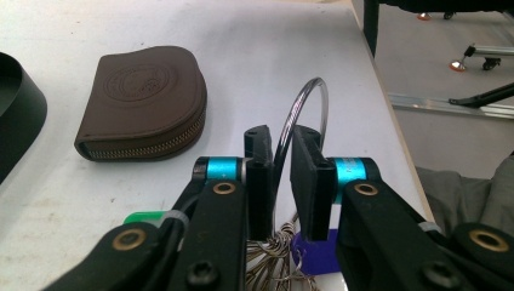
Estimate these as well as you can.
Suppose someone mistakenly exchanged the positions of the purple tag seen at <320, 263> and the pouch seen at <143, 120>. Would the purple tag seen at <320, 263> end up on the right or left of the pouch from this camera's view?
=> Left.
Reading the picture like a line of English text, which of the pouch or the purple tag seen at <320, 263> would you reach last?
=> The purple tag.
